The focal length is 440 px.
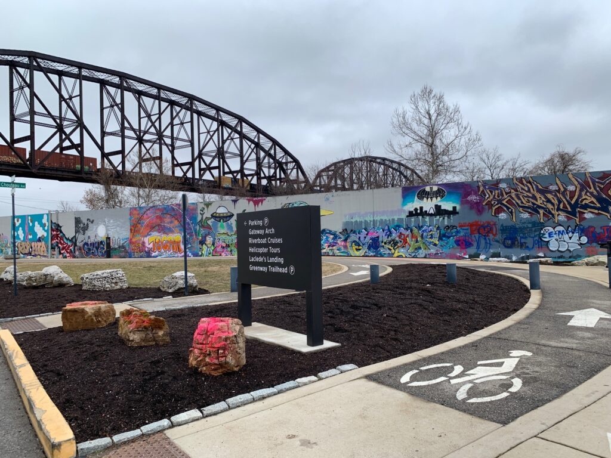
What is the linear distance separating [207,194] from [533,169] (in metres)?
50.3

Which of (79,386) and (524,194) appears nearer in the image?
(79,386)

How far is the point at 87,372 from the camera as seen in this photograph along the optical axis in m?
4.83

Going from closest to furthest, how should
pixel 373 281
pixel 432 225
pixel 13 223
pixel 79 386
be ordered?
1. pixel 79 386
2. pixel 373 281
3. pixel 13 223
4. pixel 432 225

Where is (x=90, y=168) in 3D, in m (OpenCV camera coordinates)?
(-27.84, -7.86, 57.06)

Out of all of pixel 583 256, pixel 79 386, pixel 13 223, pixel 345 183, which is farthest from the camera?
pixel 345 183

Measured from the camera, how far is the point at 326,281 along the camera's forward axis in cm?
1372

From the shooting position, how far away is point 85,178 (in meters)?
55.7

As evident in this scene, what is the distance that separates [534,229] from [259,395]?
68.5 ft

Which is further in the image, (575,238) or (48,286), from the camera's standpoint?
(575,238)

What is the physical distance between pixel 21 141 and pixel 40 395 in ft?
190

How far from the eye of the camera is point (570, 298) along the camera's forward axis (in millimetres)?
9352

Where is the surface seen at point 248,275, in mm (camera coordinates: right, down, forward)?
(-890, 723, 6871)

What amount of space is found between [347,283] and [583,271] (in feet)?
29.4

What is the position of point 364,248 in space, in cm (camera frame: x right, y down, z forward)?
(361, 123, 2705)

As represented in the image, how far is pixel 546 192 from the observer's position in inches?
833

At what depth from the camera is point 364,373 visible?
15.6 feet

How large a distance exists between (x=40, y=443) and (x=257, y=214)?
3987 millimetres

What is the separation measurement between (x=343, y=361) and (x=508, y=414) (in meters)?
2.00

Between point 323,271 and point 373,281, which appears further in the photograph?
point 323,271

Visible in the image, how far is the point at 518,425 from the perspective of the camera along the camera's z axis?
3.38 meters

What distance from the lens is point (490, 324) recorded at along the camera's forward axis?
711 cm

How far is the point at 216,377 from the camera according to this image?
4.62m
